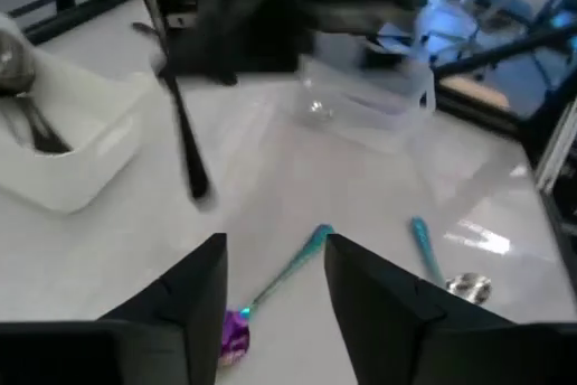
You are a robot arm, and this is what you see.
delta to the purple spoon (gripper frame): 16 mm to the left, 153 mm down, 135 mm forward
